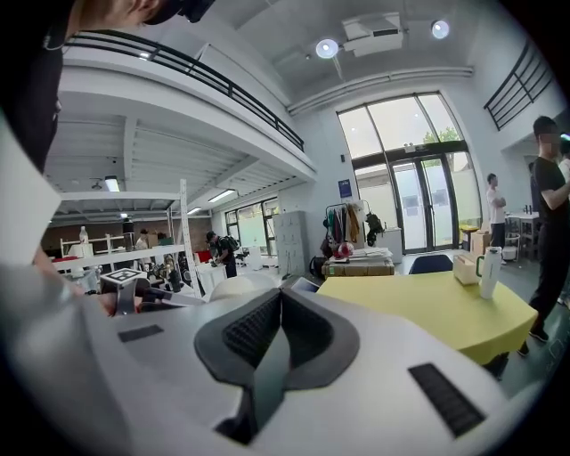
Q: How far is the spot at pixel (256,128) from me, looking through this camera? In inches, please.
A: Around 70.2 in.
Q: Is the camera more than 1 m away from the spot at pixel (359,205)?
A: yes
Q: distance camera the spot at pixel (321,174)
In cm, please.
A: About 362.4 cm.
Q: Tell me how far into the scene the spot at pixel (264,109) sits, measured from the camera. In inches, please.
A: 93.4 in from the camera.
